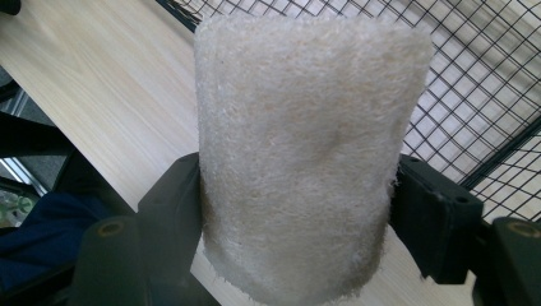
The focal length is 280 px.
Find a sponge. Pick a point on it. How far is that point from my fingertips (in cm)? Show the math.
Where the fingertips would meet: at (292, 168), depth ≈ 11.2 cm
Sponge: at (300, 158), depth ≈ 6.5 cm
Forward = object depth - fingertip depth = 6.5 - 11.2 = -4.7 cm
Right of the fingertips ≈ -0.2 cm
Down from the fingertips ≈ -0.5 cm
Distance = √(forward² + right² + down²) = √((-4.7)² + (-0.2)² + (-0.5)²) = 4.7 cm
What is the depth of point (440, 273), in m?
0.070
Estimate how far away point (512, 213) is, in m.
0.204
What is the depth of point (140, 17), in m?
0.272
